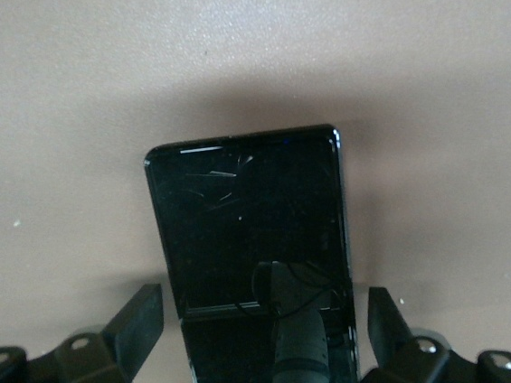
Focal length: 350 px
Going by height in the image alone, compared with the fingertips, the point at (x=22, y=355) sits lower.
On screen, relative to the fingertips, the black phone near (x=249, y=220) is higher.
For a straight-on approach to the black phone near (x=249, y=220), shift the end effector 0.5 centimetres to the left and 4.4 centimetres up.
